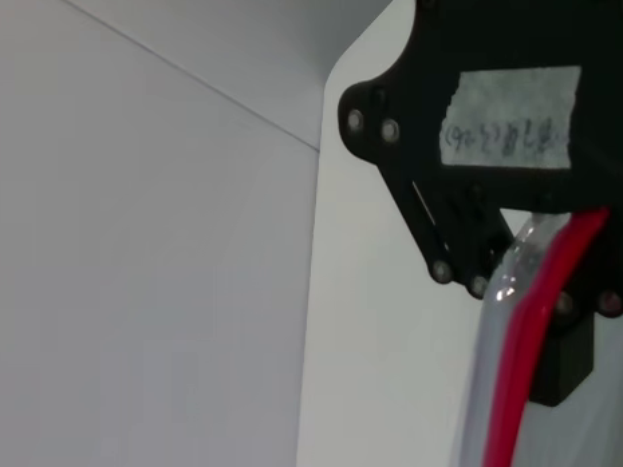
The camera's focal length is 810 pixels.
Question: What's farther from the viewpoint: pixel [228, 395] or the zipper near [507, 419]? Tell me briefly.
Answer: Pixel [228, 395].

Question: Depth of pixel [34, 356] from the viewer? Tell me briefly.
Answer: About 41.3 centimetres from the camera.

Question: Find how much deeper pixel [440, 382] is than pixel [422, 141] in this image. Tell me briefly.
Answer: That's about 21.6 centimetres.

